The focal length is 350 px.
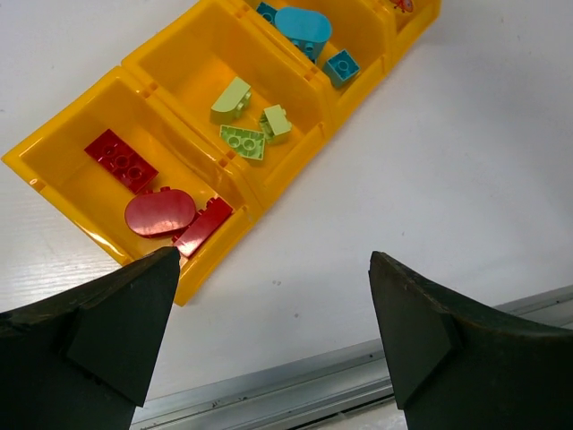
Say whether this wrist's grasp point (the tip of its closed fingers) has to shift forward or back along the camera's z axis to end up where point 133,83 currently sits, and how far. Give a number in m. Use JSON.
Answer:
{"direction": "forward", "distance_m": 0.145}

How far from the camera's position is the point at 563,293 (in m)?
0.470

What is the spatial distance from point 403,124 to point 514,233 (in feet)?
0.680

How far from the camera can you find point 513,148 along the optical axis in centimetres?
48.7

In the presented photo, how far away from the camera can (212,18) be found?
1.113ft

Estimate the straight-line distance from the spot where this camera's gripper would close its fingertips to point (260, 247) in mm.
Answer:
229

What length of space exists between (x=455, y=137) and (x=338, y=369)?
331mm

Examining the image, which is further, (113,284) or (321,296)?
(321,296)

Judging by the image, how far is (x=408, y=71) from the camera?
1.530 ft

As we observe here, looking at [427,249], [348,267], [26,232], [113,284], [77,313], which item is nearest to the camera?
[77,313]

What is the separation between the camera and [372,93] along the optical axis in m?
0.446

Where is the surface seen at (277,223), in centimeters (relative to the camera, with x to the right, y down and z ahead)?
(-0.9, 0.6, 38.6)

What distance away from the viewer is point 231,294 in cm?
36.1

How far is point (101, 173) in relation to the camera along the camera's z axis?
346mm

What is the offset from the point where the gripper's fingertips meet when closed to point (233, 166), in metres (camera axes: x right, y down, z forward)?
(-0.040, -0.061, 0.153)

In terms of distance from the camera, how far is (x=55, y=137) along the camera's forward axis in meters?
0.279

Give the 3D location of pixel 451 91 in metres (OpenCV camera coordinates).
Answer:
(0.226, -0.173, 0.478)

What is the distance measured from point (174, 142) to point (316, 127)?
14.4 cm

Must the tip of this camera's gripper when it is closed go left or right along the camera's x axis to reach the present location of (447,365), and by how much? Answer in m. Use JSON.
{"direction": "right", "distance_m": 0.042}

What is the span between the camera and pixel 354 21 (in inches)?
15.49

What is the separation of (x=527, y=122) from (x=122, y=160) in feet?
1.770

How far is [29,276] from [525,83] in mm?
670

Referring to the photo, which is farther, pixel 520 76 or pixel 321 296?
pixel 520 76

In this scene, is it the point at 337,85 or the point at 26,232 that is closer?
the point at 26,232

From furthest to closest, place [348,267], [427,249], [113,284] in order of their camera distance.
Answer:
[427,249] > [348,267] > [113,284]

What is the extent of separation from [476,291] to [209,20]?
1.414 feet

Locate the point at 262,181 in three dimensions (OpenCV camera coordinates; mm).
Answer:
(-23, -36, 345)
